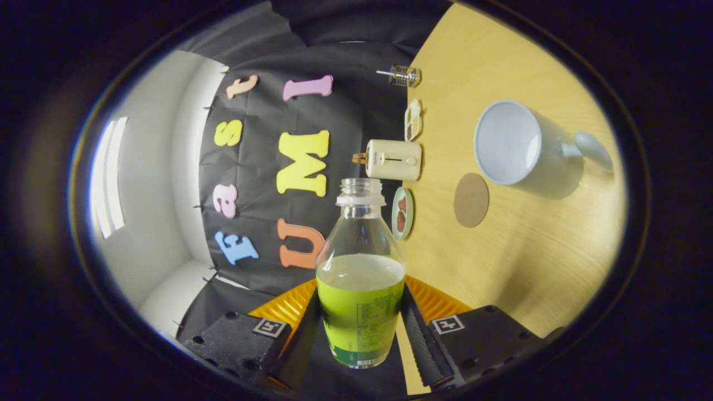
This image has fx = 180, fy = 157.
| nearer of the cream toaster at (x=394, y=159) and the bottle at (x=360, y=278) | the bottle |
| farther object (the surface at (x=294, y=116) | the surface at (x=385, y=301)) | the surface at (x=294, y=116) |
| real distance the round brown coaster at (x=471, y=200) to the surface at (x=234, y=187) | 105.1 centimetres |
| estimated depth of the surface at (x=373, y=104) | 72.7 centimetres |
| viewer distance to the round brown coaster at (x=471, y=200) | 26.1 centimetres |
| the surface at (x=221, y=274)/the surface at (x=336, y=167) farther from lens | the surface at (x=221, y=274) |
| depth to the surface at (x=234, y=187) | 81.1 centimetres |
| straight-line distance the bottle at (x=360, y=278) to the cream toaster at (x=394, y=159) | 45.7 centimetres |
